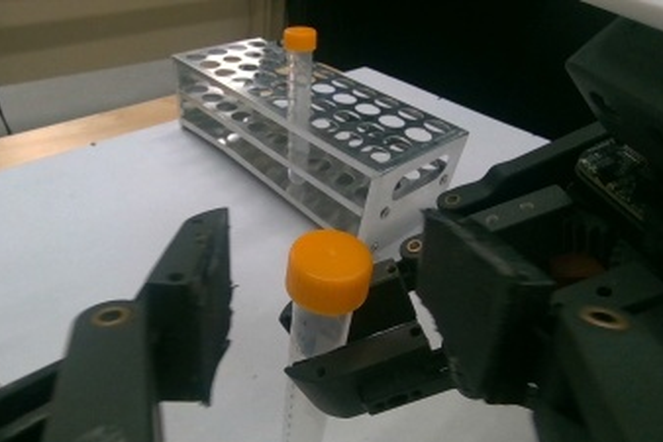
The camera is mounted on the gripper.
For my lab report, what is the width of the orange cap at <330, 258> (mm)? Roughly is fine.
20
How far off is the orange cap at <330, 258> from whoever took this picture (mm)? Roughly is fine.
106
